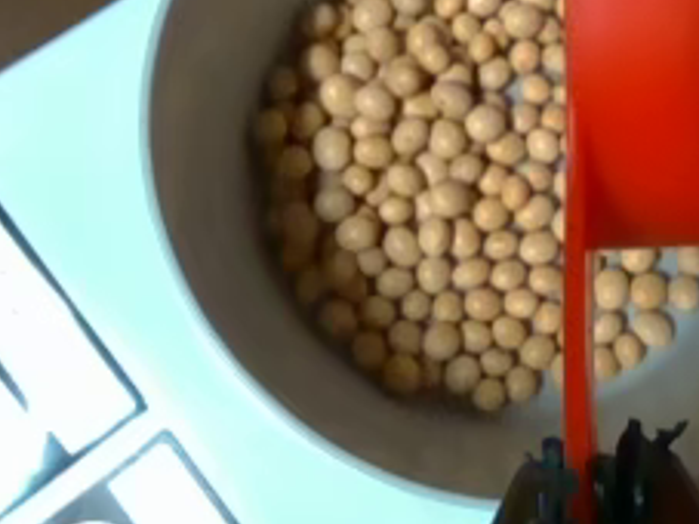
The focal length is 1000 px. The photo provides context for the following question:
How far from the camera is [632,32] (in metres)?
0.09

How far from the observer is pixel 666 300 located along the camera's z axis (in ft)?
0.62

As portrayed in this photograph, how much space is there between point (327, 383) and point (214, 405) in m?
0.05

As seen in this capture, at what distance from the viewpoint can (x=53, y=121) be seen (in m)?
0.22

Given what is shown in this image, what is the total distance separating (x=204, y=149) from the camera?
0.17 meters

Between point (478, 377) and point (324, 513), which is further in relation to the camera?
point (324, 513)

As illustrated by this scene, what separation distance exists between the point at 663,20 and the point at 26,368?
0.16m

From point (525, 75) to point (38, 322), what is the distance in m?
0.11

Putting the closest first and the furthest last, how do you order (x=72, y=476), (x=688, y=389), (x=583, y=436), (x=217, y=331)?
(x=583, y=436) < (x=217, y=331) < (x=688, y=389) < (x=72, y=476)

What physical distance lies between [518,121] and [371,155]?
0.03 metres

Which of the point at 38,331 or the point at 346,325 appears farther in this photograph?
the point at 38,331

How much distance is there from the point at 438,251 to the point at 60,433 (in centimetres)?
8.4

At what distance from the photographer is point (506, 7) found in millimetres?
191

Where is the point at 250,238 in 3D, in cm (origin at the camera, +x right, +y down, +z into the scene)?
(-1.6, -0.4, 18.2)

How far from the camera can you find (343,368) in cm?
18.3

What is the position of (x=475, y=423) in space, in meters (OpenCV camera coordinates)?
(0.023, 0.029, 0.182)

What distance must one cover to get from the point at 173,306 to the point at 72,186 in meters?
0.03

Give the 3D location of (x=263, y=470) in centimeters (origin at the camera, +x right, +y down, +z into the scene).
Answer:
(-1.5, 4.0, 20.9)

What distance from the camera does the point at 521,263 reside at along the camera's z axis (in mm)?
188

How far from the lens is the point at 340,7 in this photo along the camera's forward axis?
0.19m

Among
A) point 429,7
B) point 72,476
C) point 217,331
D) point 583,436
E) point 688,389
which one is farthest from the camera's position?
point 72,476

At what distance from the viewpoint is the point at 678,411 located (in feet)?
0.55
